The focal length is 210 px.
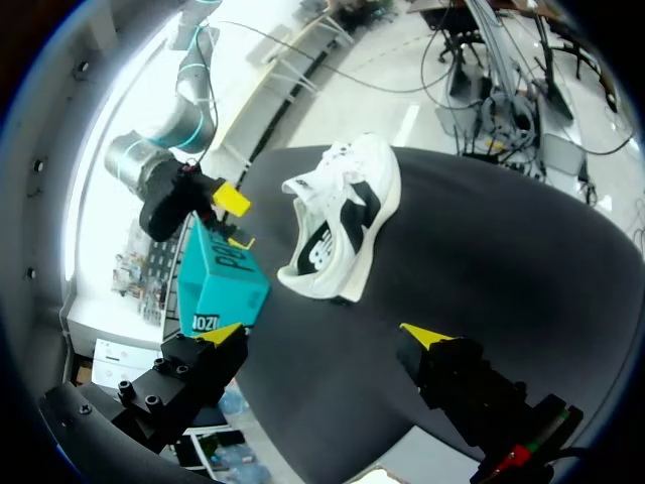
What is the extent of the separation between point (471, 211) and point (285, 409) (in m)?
0.500

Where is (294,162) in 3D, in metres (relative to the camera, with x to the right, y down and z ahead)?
(-0.082, -0.243, 0.577)

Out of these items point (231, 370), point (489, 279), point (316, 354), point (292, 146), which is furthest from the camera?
point (292, 146)

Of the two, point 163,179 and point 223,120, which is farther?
point 223,120

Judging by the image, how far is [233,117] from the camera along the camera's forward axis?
2.072 metres

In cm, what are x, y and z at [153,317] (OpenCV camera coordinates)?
(-272.7, 112.3, 248.2)

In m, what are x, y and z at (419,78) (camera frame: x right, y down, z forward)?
(0.823, -1.442, 1.246)

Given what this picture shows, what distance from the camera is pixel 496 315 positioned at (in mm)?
178

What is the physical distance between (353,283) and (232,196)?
192 mm

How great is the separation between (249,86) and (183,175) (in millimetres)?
3148

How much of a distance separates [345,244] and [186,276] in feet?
2.449

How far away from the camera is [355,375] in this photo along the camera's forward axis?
11.17 inches

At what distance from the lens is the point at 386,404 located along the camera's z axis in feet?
0.765

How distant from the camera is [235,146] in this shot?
262.8cm

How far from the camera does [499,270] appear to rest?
0.188 metres

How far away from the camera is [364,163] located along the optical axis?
12.04 inches

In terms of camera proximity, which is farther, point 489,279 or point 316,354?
point 316,354

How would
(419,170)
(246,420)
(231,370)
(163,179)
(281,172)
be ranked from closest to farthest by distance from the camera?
1. (231,370)
2. (163,179)
3. (419,170)
4. (281,172)
5. (246,420)

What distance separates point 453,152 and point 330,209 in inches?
41.86

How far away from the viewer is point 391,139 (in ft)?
4.261

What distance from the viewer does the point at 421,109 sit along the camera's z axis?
1.156 meters

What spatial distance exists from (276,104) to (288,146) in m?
1.070

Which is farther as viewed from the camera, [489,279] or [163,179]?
[163,179]
